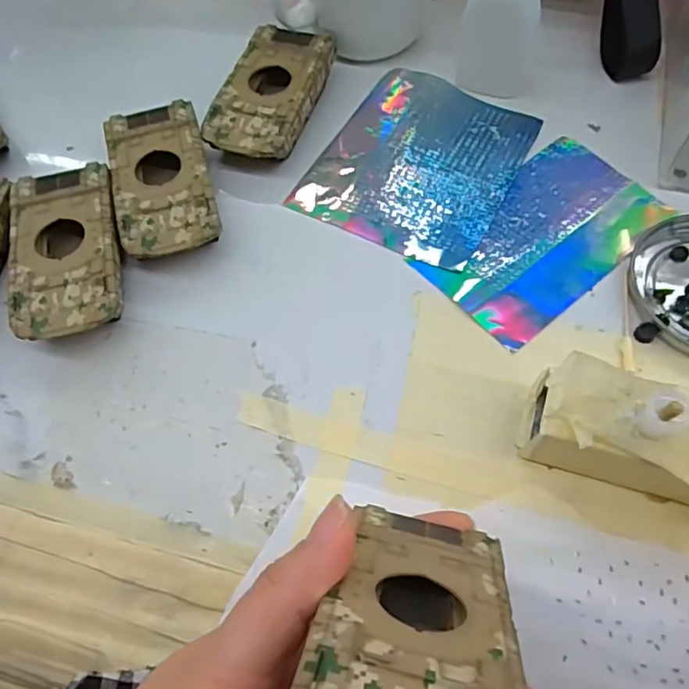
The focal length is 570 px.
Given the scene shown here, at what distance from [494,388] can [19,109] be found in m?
0.483

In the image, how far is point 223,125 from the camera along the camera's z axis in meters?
0.315

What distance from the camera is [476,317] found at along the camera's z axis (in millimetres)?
273

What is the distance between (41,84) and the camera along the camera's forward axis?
19.94 inches

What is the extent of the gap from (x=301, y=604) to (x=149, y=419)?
0.473 feet

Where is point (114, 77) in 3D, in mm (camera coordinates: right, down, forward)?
(-218, -252, 539)

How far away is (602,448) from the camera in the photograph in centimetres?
21.0

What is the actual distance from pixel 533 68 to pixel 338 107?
12.2 cm

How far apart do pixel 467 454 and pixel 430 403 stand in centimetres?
2.7

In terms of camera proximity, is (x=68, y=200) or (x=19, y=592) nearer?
(x=19, y=592)

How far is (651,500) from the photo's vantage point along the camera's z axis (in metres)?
0.230

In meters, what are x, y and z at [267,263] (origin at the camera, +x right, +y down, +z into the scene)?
(-0.040, -0.042, 0.296)

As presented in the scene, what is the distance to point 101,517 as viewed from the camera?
23.8 cm

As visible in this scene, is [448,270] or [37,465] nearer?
[37,465]

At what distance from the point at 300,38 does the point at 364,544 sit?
297mm

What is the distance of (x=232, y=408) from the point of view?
0.261 meters

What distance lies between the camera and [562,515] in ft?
0.750

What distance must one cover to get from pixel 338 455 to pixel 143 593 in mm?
92

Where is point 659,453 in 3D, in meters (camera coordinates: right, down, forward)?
(0.114, 0.039, 0.207)

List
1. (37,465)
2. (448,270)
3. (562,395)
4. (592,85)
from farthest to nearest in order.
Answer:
1. (592,85)
2. (448,270)
3. (37,465)
4. (562,395)

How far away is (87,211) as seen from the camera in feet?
0.939

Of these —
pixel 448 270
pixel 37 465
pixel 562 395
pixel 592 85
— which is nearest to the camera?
pixel 562 395

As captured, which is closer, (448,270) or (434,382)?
(434,382)
